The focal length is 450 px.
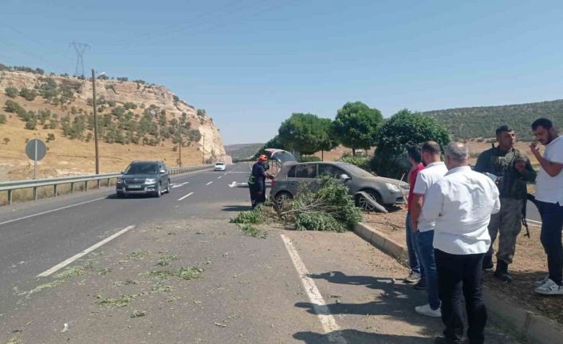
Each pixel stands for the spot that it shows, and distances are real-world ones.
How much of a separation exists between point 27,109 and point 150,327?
72.7m

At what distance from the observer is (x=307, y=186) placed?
13461 millimetres

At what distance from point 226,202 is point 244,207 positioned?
6.55 feet

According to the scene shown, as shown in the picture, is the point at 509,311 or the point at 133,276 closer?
the point at 509,311

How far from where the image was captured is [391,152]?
75.8 ft

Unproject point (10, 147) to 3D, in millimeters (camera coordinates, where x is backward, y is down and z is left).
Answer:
(-45719, -2530, 27706)

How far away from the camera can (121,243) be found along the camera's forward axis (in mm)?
8891

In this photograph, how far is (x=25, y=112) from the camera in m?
62.5

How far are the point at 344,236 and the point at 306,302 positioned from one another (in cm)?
485

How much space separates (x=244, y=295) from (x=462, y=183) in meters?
3.03

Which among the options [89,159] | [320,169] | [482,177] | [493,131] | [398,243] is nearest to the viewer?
[482,177]

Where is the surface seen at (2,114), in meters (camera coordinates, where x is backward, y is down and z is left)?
(-56.41, -7.25, 35.19)

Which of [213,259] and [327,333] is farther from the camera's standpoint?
[213,259]

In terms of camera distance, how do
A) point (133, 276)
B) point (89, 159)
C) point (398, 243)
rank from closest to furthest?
point (133, 276) → point (398, 243) → point (89, 159)

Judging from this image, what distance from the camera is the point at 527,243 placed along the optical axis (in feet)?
26.4

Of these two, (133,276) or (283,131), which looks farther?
(283,131)

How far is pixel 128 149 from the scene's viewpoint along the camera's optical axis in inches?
2539

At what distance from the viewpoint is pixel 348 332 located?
4.42 metres

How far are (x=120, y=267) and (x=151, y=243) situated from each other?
1.95 m

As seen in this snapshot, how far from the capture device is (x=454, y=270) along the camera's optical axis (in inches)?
153

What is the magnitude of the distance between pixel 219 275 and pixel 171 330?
2.13 m

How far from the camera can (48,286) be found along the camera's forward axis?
597 cm

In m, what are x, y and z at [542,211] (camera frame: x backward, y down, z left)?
(-5.14, 0.45, -3.01)
